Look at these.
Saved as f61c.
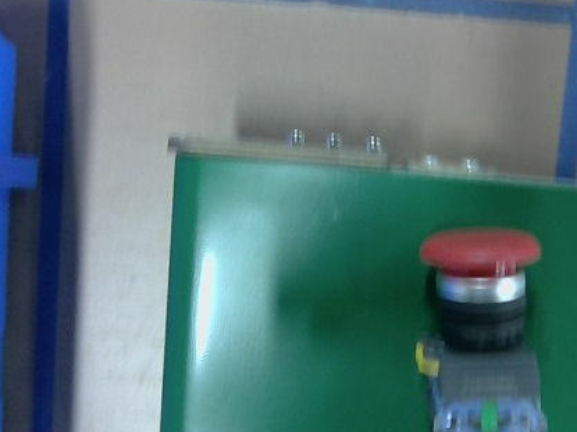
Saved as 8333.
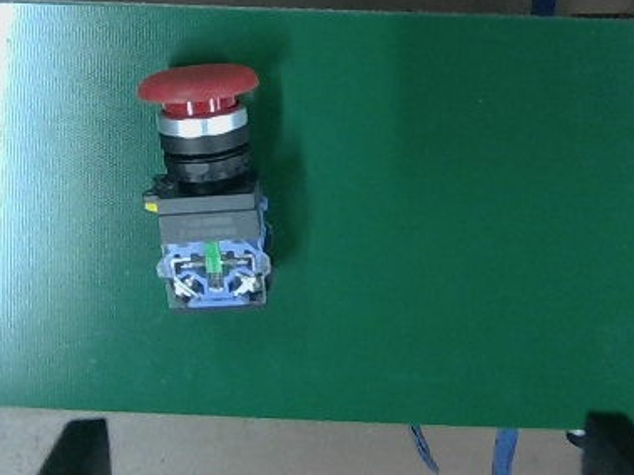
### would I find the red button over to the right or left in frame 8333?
left

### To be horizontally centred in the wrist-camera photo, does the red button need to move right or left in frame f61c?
left

